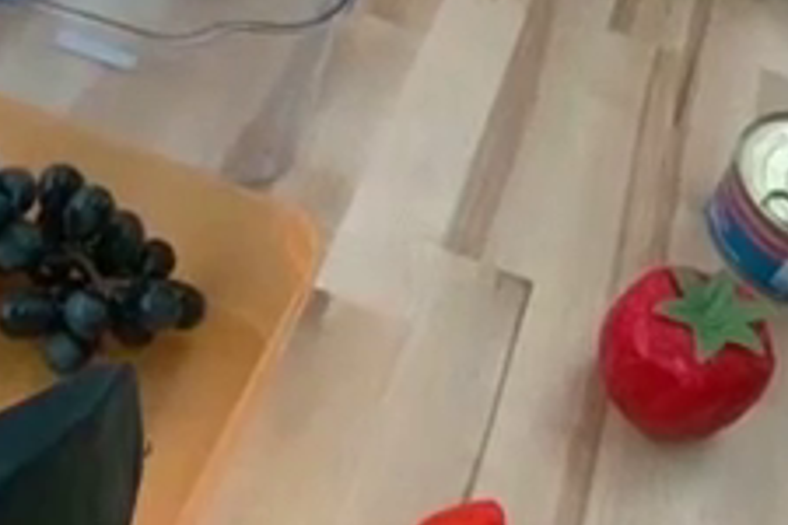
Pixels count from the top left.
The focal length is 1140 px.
- Before the grasp: does the strawberry at pixel 688,365 fit within a 3.3 cm grip aperture? Yes or no?
- no
- Depth reading at the strawberry at pixel 688,365 in cm?
- Roughly 41.9 cm.
